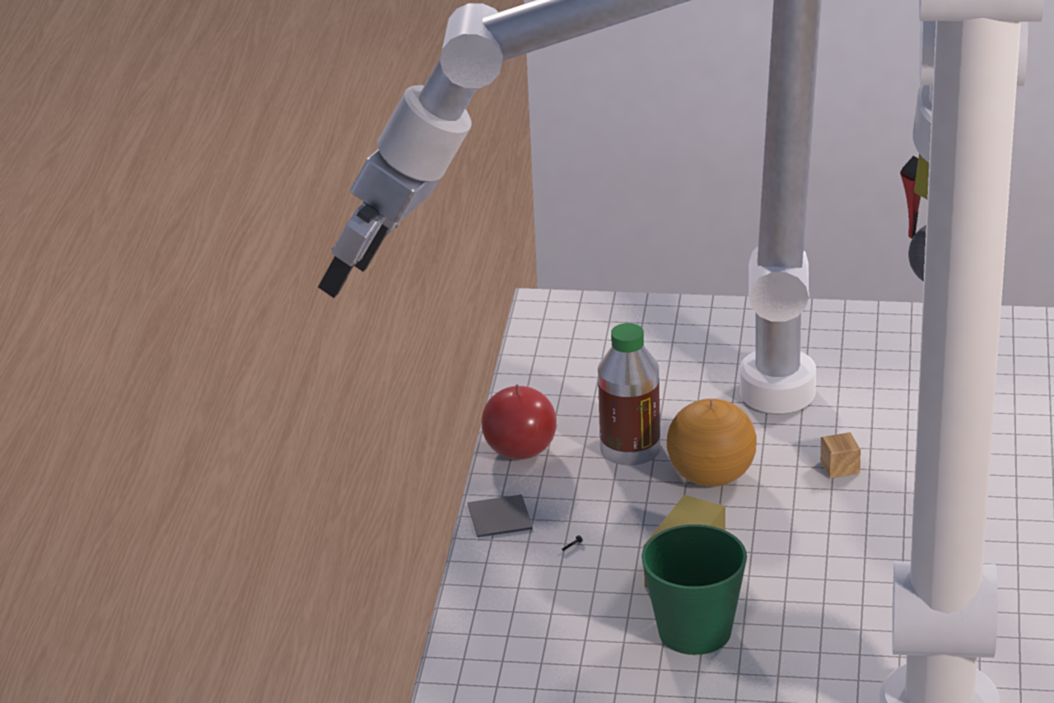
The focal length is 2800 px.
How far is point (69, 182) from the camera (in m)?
4.781
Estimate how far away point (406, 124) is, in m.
2.531
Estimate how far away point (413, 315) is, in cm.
438.3
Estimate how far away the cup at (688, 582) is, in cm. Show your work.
Physical size: about 10.9 cm
Opposite edges: (675, 650), (700, 524)
Apparent size = sqrt((700 - 675)^2 + (650 - 524)^2) = 128 px
Depth = focal length * physical size / apparent size = 2800 * 10.9 / 128 = 238.4 cm
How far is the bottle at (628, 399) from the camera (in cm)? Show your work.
Physical size: about 13.8 cm
Opposite edges: (627, 323), (630, 465)
Apparent size = sqrt((630 - 627)^2 + (465 - 323)^2) = 142 px
Depth = focal length * physical size / apparent size = 2800 * 13.8 / 142 = 272.1 cm
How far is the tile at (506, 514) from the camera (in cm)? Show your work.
Physical size: about 5.1 cm
Opposite edges: (471, 520), (527, 511)
Apparent size = sqrt((527 - 471)^2 + (520 - 511)^2) = 57 px
Depth = focal length * physical size / apparent size = 2800 * 5.1 / 57 = 250.5 cm
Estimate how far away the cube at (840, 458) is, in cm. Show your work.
Physical size: about 3.9 cm
Opposite edges: (836, 434), (843, 476)
Apparent size = sqrt((843 - 836)^2 + (476 - 434)^2) = 43 px
Depth = focal length * physical size / apparent size = 2800 * 3.9 / 43 = 254.0 cm
